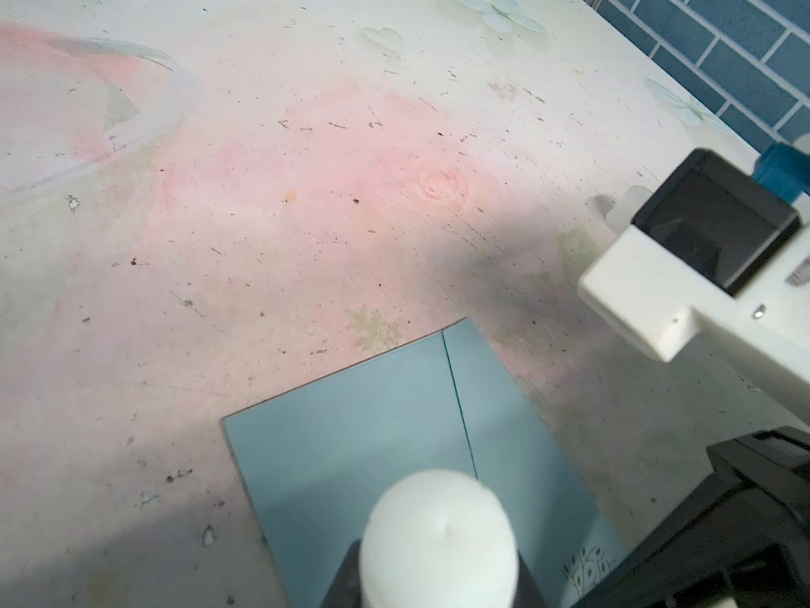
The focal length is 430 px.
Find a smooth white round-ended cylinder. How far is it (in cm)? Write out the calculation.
Position in the image: (438, 551)
Opposite edges: (359, 563), (518, 563)
Apparent size = 518 - 359 = 159 px
Real size: about 2.6 cm
Depth = focal length * real size / apparent size = 430 * 2.6 / 159 = 7.0 cm
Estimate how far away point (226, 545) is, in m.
0.128
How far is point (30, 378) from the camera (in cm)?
13.6
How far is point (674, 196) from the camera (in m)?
0.117
